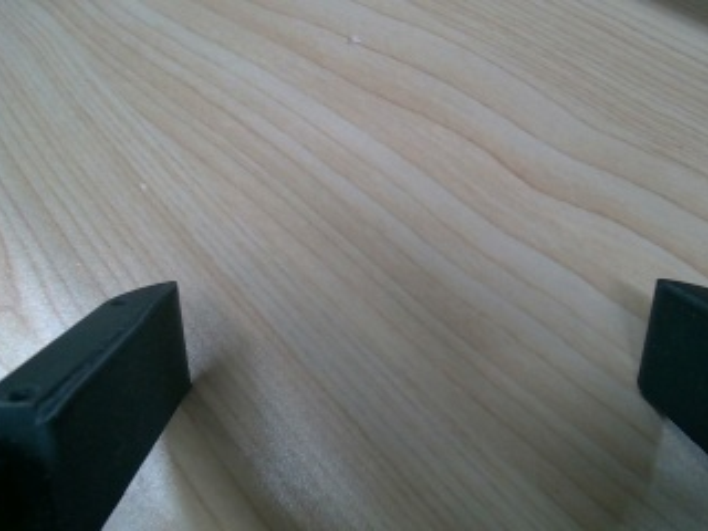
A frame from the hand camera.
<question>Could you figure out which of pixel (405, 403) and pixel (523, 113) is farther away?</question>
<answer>Pixel (523, 113).</answer>
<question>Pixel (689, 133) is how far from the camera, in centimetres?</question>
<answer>13.3 cm.</answer>
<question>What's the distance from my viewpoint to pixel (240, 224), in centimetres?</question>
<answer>11.8 cm.</answer>
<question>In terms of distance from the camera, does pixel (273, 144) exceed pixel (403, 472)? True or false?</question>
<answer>True.</answer>
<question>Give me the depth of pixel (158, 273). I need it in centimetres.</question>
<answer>11.2 cm.</answer>
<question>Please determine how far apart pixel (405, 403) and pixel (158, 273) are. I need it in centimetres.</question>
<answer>6.3 cm.</answer>
